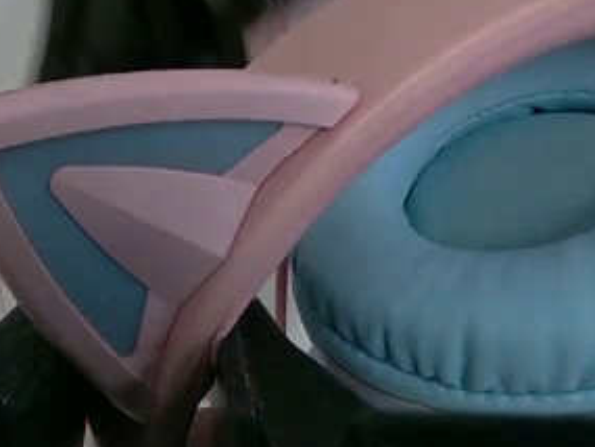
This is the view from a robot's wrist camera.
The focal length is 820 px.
Depth of the spot at (393,80) from the viewer, in cm? Digits only. 10.2
How distant is the headphones at (560,214) from the spot at (13,404), in cm? Digits only. 8.6
Which sits closer to the camera, the cat ear at (124,214) or the headphones at (560,214), in this frame? cat ear
distance the spot at (264,383) and the cat ear at (124,214)
(in cm) Digits only. 2.5
Determine the distance from the spot at (44,257) to the spot at (483,337). (in cm) Digits only. 6.1
Between the spot at (393,80) and the spot at (393,103), what's the distance, in cm? Digits only. 0.3
The spot at (393,103) is less than 24 cm from camera, true? Answer yes or no. Yes.
